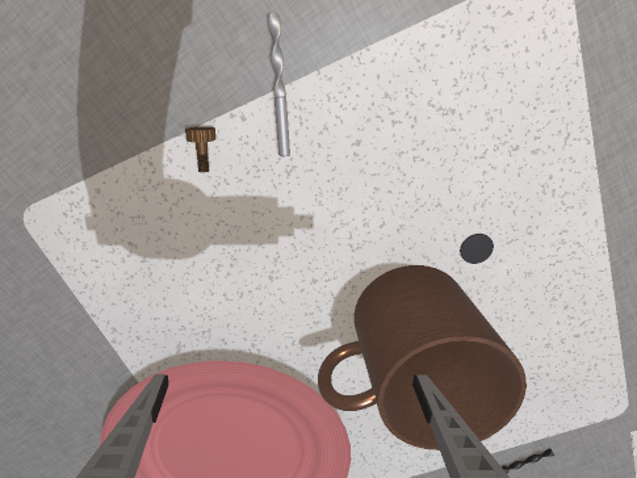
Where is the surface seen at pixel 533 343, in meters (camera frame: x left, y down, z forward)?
(-0.177, 0.087, 0.372)

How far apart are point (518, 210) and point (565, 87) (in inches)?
3.30

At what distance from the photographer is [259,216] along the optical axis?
0.308m

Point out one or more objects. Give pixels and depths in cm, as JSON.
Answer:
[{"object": "coin", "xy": [477, 248], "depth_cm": 33.1}, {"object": "bolt", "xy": [201, 145], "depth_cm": 27.3}, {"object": "plate", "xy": [237, 452], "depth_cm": 39.0}, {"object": "mug", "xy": [459, 369], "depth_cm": 33.3}]

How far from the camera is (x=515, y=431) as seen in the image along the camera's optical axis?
1.345ft

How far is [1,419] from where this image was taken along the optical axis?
14.16 inches

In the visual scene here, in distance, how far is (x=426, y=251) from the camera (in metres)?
0.331

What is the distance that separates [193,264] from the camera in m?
0.318

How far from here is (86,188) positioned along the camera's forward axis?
11.38 inches

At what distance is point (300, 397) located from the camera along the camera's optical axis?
0.358 meters

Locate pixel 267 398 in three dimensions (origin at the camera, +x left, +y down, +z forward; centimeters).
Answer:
(4.5, 13.8, 36.3)

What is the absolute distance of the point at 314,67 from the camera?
27.5 cm

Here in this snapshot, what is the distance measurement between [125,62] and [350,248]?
7.72 inches

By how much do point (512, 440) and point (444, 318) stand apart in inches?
9.04
